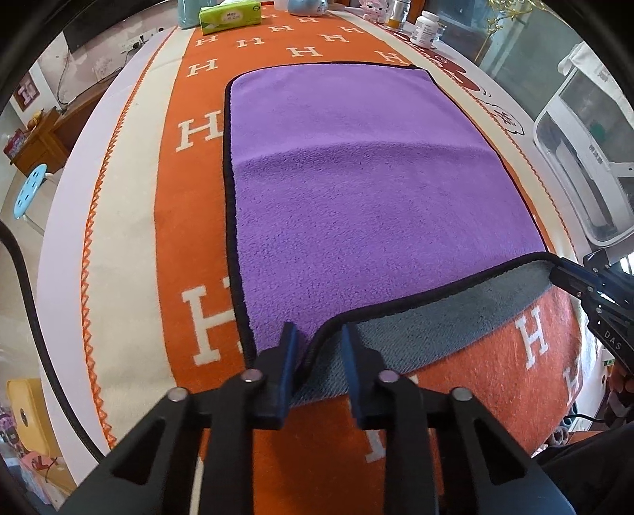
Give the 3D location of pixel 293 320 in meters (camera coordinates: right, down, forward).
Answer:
(-0.012, 0.028, 0.131)

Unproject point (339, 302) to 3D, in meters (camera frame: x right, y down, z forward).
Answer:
(0.013, 0.019, 0.136)

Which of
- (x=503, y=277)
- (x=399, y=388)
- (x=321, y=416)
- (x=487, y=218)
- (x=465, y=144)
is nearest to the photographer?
(x=399, y=388)

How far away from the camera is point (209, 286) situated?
0.137m

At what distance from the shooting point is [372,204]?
0.525 ft

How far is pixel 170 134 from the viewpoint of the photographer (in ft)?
0.585

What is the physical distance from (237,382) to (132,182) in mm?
194

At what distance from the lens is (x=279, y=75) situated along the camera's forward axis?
0.213m

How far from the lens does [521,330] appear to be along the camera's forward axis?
14.3 cm

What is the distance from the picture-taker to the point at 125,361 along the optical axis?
0.115m

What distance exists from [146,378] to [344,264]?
0.145 meters

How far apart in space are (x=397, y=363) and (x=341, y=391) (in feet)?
0.115

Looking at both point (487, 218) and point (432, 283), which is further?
point (487, 218)

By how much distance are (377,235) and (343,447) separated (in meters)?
0.133

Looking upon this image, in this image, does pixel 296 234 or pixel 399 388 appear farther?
pixel 296 234

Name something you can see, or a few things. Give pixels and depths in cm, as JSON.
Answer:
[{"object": "orange blanket", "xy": [190, 246], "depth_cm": 14.4}, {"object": "purple towel", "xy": [376, 190], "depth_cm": 16.4}]

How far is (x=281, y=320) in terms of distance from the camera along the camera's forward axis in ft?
0.426

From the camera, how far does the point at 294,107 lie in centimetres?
19.0
